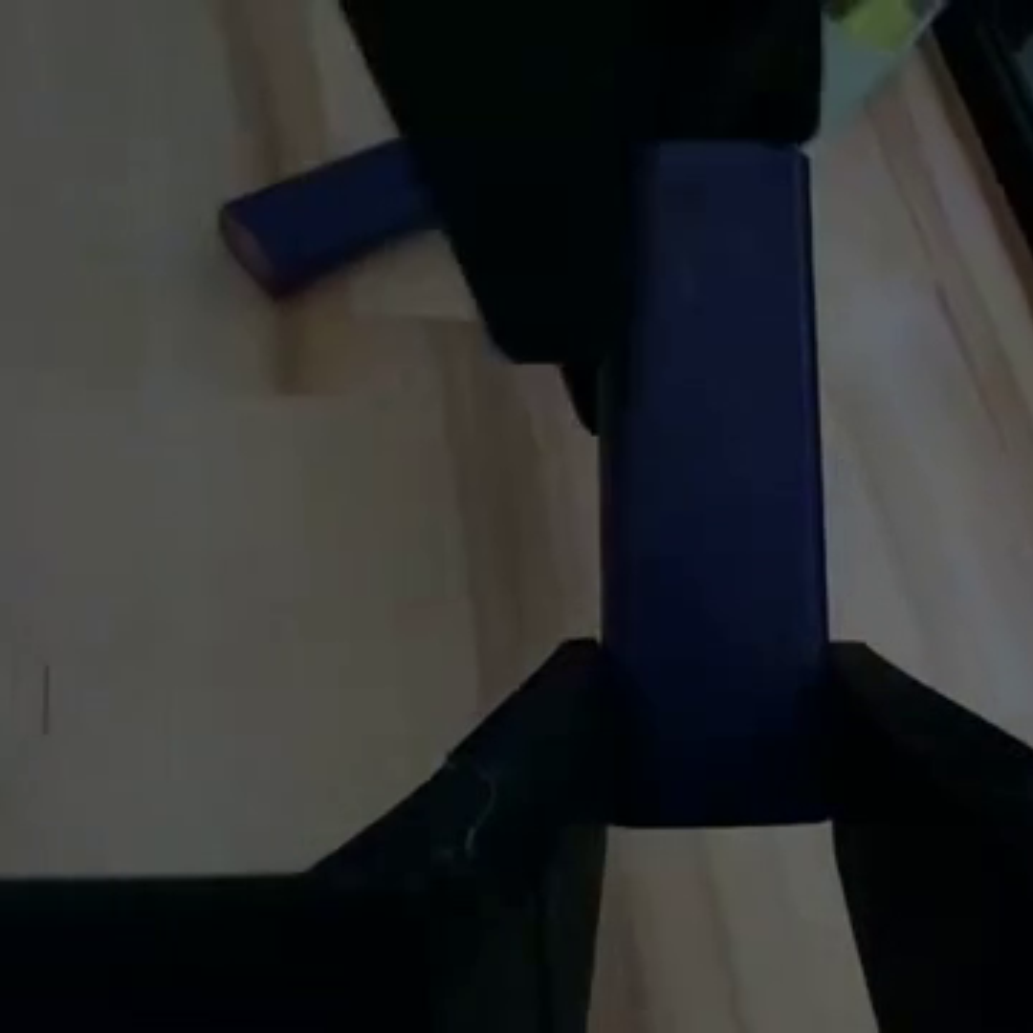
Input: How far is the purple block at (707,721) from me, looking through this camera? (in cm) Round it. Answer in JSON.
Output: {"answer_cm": 10}
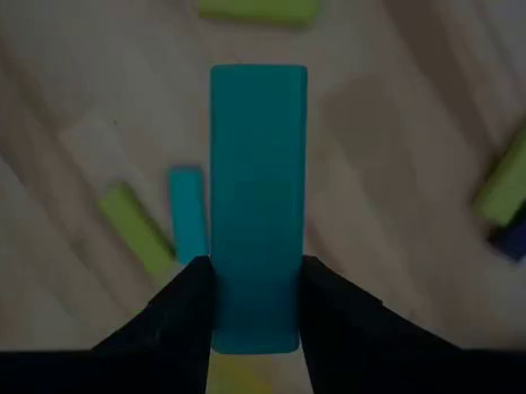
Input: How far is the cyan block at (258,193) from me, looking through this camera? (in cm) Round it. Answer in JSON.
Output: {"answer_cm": 9}
